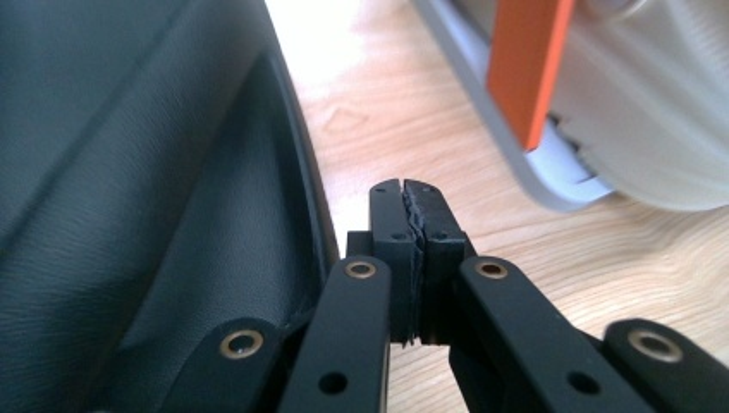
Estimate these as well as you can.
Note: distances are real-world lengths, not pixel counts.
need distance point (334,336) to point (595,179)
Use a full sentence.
In the real scene, point (334,336) and point (595,179) are separated by 161 millimetres, point to point.
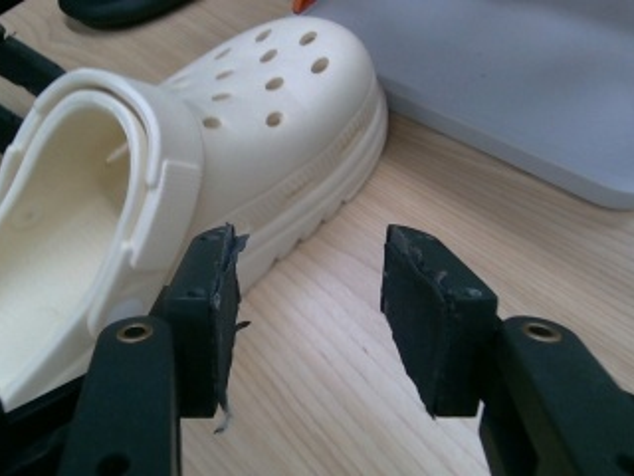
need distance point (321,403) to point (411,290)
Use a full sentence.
In the real scene, point (321,403) and point (411,290) are separated by 106 millimetres, point to point.
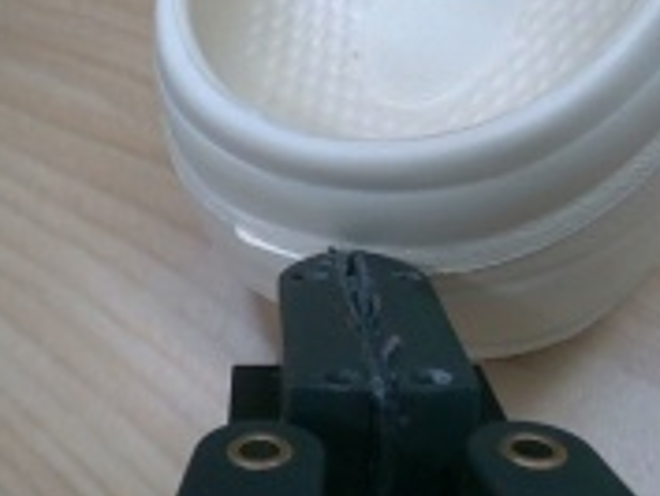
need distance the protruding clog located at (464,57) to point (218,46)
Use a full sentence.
In the real scene, the protruding clog located at (464,57) and point (218,46) are separated by 38 millimetres, point to point.
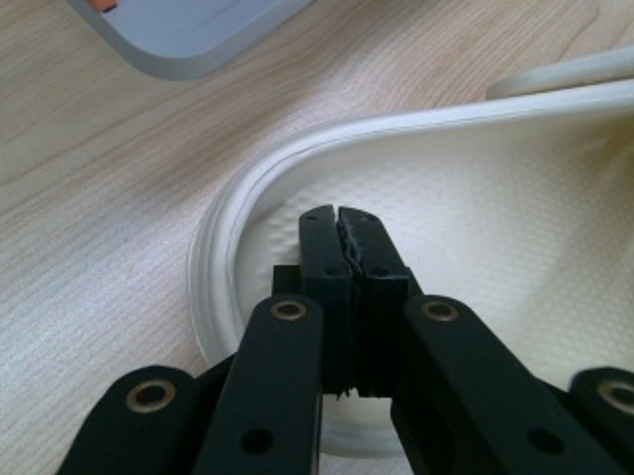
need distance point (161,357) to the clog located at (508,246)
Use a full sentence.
In the real scene, point (161,357) and the clog located at (508,246) are separated by 127 millimetres, point to point.
